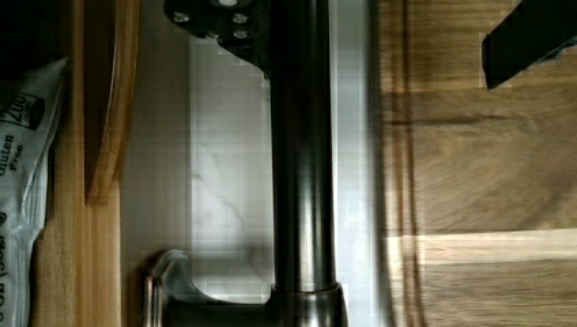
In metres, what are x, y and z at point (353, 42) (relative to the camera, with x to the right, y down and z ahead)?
(0.032, -0.064, 0.231)

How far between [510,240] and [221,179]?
0.500 feet

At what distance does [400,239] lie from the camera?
0.211m

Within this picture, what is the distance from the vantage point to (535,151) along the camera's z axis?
0.217m

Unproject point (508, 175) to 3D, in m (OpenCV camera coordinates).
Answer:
(0.109, 0.008, 0.216)

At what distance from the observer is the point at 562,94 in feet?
0.721

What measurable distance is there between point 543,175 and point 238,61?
6.68 inches

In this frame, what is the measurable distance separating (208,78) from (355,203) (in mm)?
104

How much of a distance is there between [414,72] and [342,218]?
8.5 centimetres

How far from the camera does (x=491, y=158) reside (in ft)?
0.709

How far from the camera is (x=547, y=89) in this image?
22.0cm

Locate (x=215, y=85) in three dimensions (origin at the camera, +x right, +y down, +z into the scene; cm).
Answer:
(-4.3, -4.0, 22.6)

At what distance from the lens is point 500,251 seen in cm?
21.3

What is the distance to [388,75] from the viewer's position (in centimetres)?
21.7

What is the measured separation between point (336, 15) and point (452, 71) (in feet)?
0.226

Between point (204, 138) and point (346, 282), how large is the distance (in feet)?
0.353

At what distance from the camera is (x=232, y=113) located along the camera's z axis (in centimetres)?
22.6

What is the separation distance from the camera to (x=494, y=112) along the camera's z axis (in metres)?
0.218
